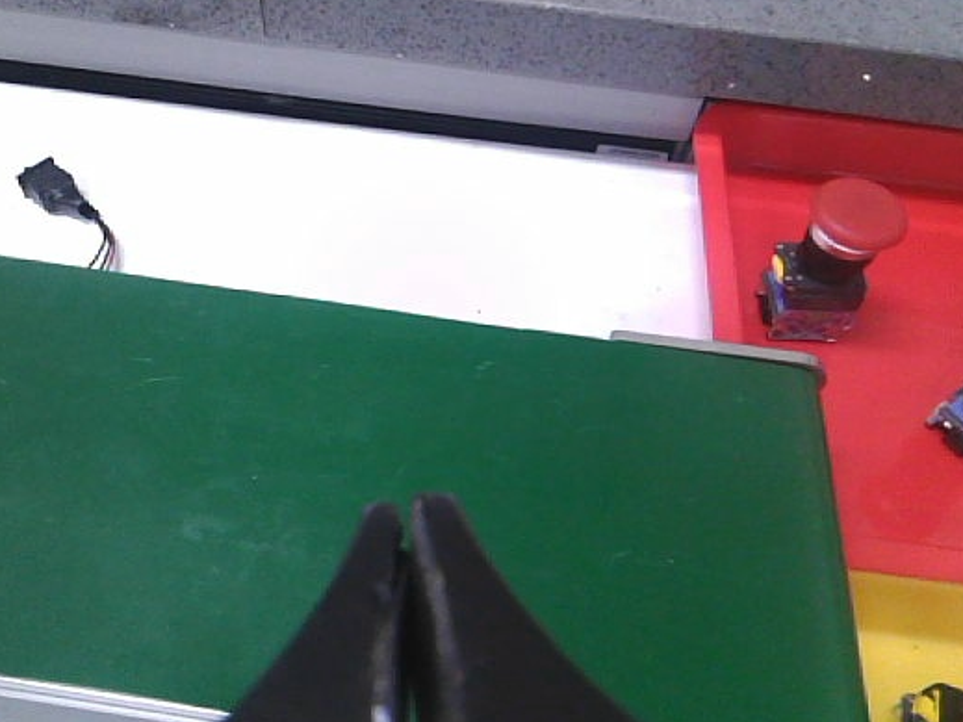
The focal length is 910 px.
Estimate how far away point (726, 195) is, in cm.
43.7
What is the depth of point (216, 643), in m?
0.266
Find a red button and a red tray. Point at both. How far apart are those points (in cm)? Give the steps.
Red button: pixel (858, 214), depth: about 36.2 cm
Red tray: pixel (919, 515), depth: about 36.4 cm
Difference in the image plane: about 12.2 cm
Depth difference = 36.4 - 36.2 = 0.2 cm
Distance = sqrt(difference in the image plane^2 + depth difference^2) = sqrt(12.2^2 + 0.2^2) = 12.2 cm
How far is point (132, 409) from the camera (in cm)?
31.0
